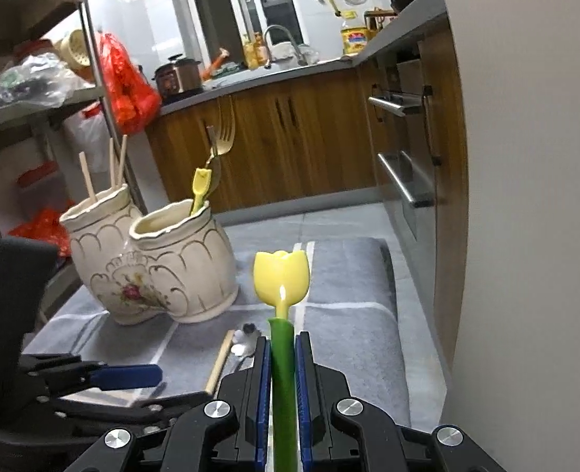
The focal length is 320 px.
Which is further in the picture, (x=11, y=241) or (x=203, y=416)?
(x=11, y=241)

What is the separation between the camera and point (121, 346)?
27.8 cm

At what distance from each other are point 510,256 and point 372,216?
1508 millimetres

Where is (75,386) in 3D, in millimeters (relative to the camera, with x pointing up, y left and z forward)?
(-94, 140, 160)

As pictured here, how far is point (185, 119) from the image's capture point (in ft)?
5.300

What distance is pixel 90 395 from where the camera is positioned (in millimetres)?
217

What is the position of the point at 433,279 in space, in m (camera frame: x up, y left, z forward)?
(-0.099, -0.347, 0.727)

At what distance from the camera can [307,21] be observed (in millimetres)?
1807

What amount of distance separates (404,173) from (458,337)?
28.60 inches

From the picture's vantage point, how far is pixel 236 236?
5.696 ft

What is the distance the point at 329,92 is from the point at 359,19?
0.636 metres

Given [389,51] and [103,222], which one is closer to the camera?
[103,222]

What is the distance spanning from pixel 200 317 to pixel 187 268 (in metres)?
0.055

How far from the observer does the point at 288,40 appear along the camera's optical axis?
1844mm

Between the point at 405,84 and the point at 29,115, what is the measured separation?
905 mm

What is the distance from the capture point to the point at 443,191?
1.818 ft

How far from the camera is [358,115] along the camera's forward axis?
1.534 m

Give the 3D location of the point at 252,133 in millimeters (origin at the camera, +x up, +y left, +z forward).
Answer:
(536, 194, 1628)

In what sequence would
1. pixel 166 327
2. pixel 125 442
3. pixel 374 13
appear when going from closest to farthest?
pixel 125 442 → pixel 166 327 → pixel 374 13

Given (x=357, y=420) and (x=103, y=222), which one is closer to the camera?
(x=357, y=420)

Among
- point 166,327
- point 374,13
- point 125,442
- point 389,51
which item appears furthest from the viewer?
point 374,13

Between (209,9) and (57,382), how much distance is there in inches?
98.80

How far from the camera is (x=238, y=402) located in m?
0.079
